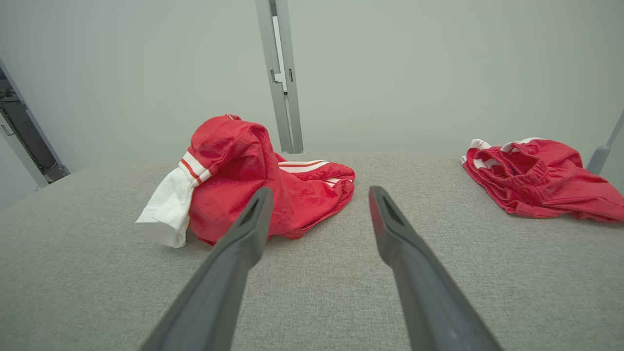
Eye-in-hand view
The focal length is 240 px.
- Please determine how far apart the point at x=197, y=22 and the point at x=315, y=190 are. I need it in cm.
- Approximately 65.8 centimeters.
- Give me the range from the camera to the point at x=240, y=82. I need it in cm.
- Approximately 73.4 centimeters.
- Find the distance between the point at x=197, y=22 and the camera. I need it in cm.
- Approximately 66.7 centimeters.
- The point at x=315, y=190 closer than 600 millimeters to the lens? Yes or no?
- Yes.
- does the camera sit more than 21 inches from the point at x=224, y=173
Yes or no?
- No.
